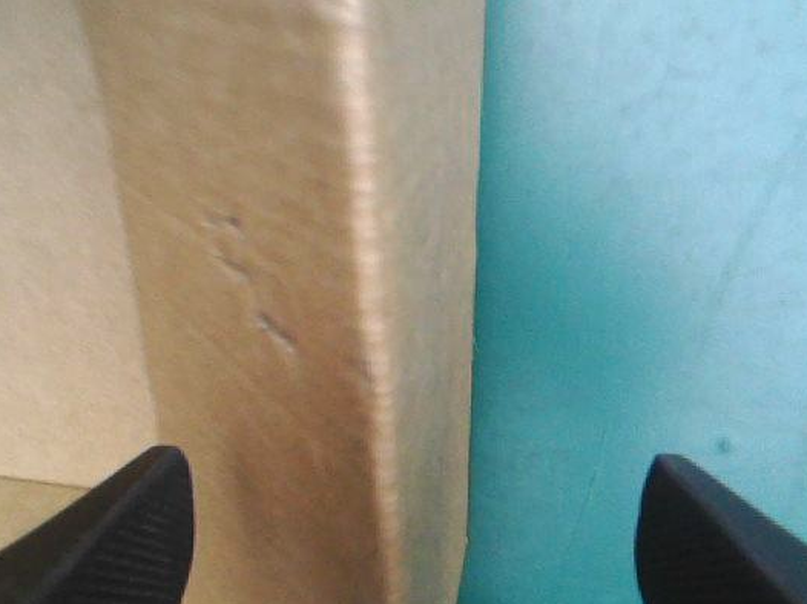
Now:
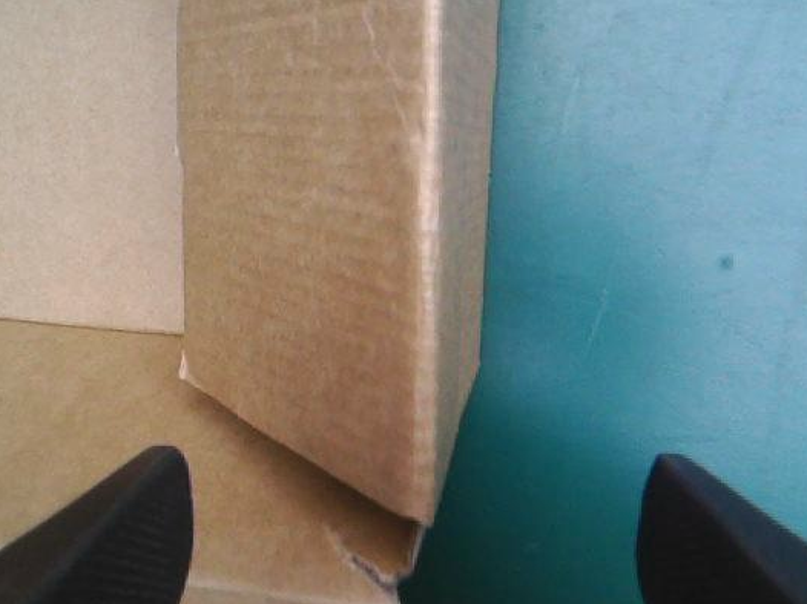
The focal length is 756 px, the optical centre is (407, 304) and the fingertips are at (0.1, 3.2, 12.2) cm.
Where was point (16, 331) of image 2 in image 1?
out of view
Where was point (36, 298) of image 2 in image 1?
[0, 454]
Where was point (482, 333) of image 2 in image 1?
[470, 506]
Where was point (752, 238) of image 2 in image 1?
[751, 421]
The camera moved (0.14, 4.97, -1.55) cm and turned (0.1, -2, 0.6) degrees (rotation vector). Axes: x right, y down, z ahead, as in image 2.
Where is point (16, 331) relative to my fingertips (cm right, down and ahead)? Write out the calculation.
Same point in image 1: out of view, so can't triangulate
Estimated depth ≈ 26.0 cm
Right of the camera = (x − centre x) × depth / focal length = (16 − 407) × 26.0 / 756 = -13.4 cm
Down from the camera = (y − centre y) × depth / focal length = (331 − 304) × 26.0 / 756 = 0.9 cm
From the fingertips = (right, down, depth) − fingertips = (-13.4, 0.9, 26.0) − (0.1, 3.2, 12.2) = (-13.5, -2.3, 13.8) cm
Is that point where the fingertips would close? no
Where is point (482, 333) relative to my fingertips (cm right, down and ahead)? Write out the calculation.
Same point in image 1: (470, 506)
Lens distortion: small
Without the rotation = (470, 506) rotated by (-0.1, 2, -0.6) degrees = (499, 507)
Parallax in y = 507 − 333 = 174 px
Pixels from centre = 507 − 304 = 203 px
Depth = (focal length × move down − pixels from centre × move ahead) / parallax = (756 × 4.97 − 203 × (-1.55)) / 174 = (3757.32 − (-314.65)) / 174 = 4071.97 / 174 = 23.4 cm
Right of the camera = (x − centre x) × depth / focal length = (482 − 407) × 23.4 / 756 = 2.3 cm
Down from the camera = (y − centre y) × depth / focal length = (333 − 304) × 23.4 / 756 = 0.9 cm
From the fingertips = (right, down, depth) − fingertips = (2.3, 0.9, 23.4) − (0.1, 3.2, 12.2) = (2.2, -2.3, 11.2) cm
Is that point where the fingertips would close? no
